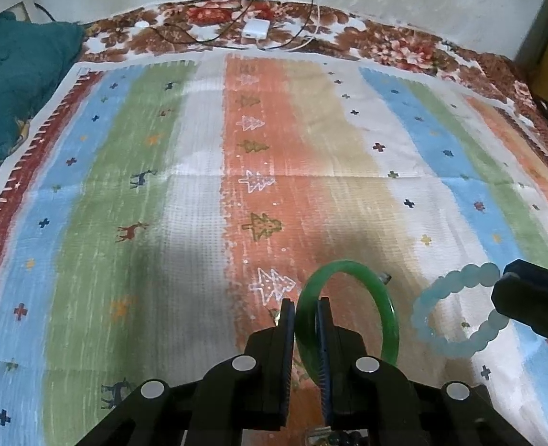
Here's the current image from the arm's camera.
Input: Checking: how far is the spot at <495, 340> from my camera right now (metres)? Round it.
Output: 0.23
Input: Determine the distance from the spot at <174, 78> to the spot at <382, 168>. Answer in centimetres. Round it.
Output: 43
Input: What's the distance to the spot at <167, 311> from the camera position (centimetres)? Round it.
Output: 24
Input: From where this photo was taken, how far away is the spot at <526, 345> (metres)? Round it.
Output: 0.22
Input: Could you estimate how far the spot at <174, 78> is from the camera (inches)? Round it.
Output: 20
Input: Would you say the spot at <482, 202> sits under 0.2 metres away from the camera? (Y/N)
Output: N
